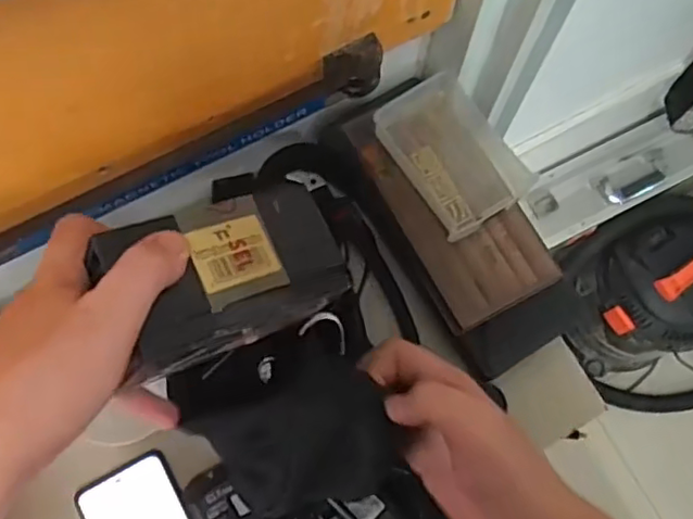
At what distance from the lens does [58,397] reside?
11.38 inches

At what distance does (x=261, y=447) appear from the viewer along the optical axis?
0.42 metres

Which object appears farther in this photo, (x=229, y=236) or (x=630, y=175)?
(x=630, y=175)

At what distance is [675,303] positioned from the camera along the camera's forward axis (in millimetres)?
1200

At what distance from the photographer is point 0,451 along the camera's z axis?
0.27 m

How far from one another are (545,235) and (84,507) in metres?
0.94

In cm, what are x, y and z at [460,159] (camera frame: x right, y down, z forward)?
(9.6, -8.5, 57.2)

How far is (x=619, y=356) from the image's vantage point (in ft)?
4.78

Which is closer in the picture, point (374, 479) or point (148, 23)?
point (148, 23)

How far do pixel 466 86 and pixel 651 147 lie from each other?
0.82 meters

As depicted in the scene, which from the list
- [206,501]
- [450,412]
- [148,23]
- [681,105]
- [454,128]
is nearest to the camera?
[148,23]

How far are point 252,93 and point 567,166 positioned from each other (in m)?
0.88

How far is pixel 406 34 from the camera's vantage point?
0.50 metres

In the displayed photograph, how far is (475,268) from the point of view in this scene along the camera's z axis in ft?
1.83

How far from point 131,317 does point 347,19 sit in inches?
9.71

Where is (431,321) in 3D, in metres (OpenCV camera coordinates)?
(0.074, 0.054, 0.584)

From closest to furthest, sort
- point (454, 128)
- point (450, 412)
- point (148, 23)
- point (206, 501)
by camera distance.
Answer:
point (148, 23), point (450, 412), point (206, 501), point (454, 128)

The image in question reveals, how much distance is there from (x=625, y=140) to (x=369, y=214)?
32.29 inches

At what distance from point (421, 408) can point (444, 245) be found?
0.19 metres

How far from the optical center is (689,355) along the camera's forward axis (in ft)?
4.22

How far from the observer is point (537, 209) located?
1224 millimetres

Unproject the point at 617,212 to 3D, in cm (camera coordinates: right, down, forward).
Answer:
(49.7, -8.7, 123.8)

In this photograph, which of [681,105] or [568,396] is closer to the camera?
[568,396]
